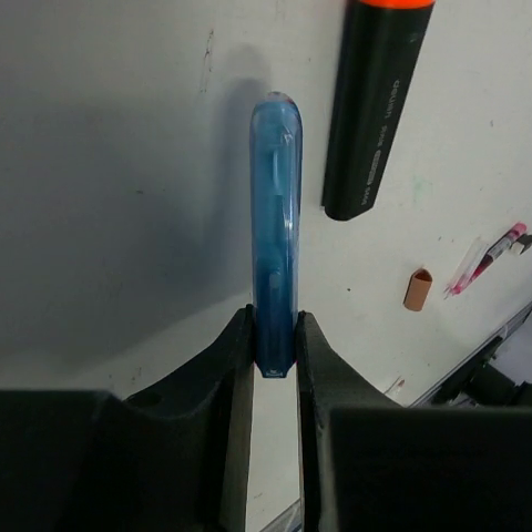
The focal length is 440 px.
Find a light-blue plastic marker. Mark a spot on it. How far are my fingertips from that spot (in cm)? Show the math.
Where the fingertips would meet: pixel (279, 320), depth ≈ 14.9 cm
Light-blue plastic marker: pixel (277, 130), depth ≈ 10.0 cm
Forward = object depth − fingertip depth = 10.0 − 14.9 = -4.9 cm
Right of the fingertips ≈ 0.2 cm
Down from the fingertips ≈ -5.0 cm
Distance = √(forward² + right² + down²) = √((-4.9)² + 0.2² + (-5.0)²) = 7.0 cm
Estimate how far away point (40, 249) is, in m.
0.10
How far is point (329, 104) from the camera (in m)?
0.14
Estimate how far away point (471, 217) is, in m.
0.30
